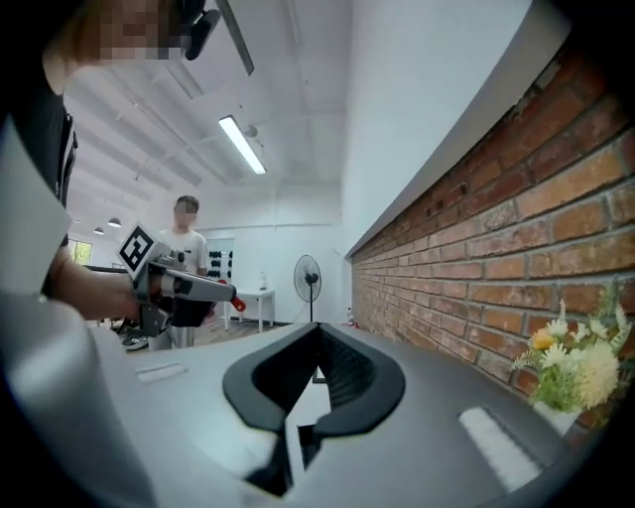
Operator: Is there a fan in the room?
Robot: Yes, a standing fan.
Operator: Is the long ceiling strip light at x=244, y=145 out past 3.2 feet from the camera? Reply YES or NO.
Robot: YES.
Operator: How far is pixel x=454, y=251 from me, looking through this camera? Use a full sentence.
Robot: Seen from the camera, pixel x=454, y=251 lies at a depth of 1.2 feet.
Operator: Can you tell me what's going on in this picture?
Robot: A wide-angle gripper camera looks out over a pale surface in a white room with a brick wall, where one person stands close by on the left and another stands farther back.
